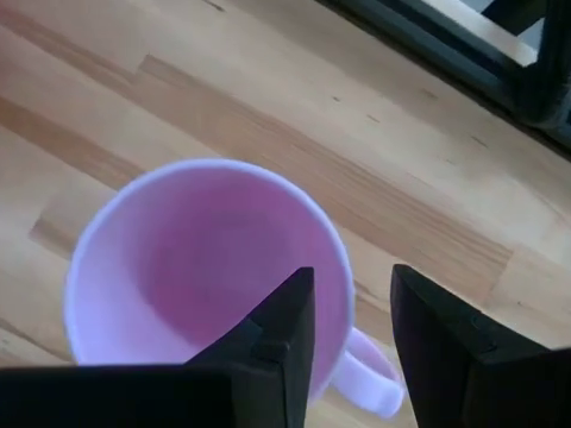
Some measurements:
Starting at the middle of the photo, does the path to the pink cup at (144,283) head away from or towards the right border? away from
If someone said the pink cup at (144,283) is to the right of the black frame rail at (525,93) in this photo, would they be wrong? yes
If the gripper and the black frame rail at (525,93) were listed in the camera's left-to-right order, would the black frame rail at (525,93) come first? no
